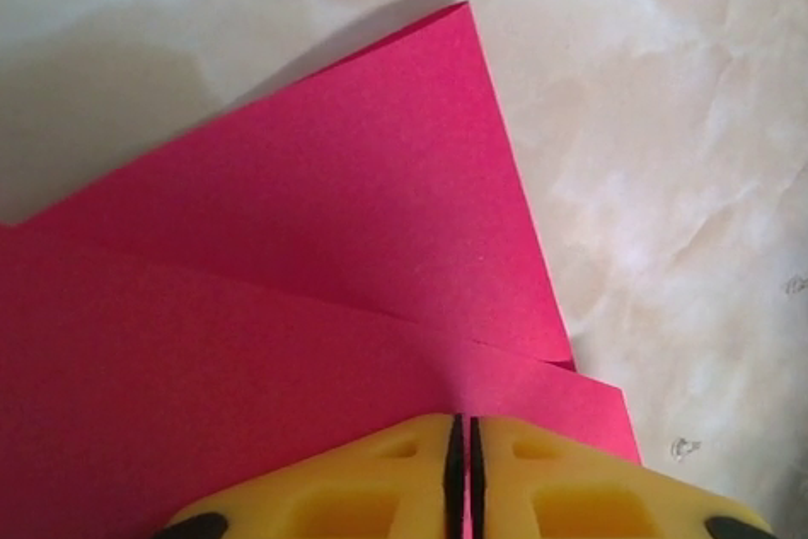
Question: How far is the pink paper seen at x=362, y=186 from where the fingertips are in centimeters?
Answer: 4.2cm

